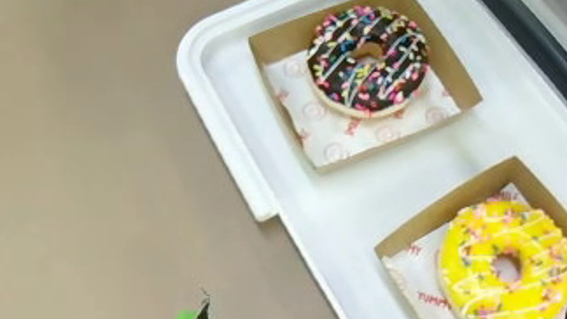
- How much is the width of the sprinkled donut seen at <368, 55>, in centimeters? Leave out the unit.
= 9.0
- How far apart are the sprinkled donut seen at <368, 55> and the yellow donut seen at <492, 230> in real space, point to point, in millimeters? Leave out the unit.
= 163
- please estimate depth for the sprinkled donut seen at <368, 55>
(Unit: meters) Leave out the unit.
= 0.480
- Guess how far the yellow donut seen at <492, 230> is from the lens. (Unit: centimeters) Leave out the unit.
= 41.9
